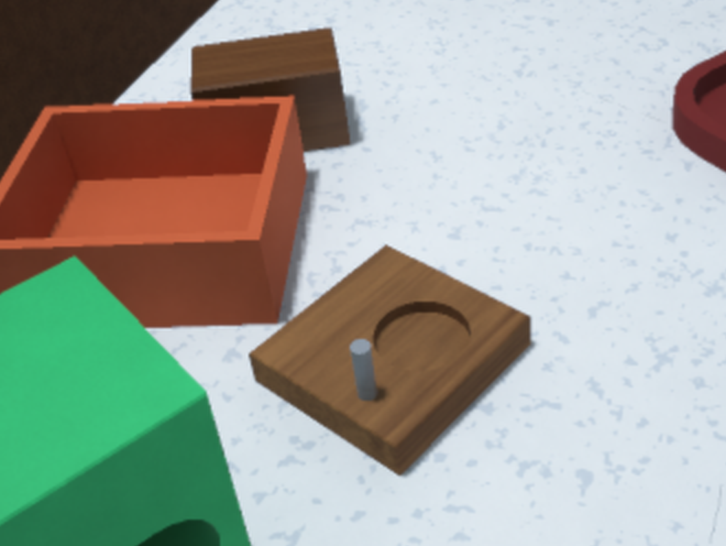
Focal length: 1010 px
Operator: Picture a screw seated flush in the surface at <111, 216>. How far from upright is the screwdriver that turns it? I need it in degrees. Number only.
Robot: 0
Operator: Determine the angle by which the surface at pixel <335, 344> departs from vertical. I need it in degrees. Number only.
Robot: 90
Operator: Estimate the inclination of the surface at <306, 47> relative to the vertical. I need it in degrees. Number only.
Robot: 90
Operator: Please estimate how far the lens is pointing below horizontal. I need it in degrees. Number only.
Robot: 41
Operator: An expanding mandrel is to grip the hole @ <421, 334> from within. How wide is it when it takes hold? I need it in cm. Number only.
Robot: 3
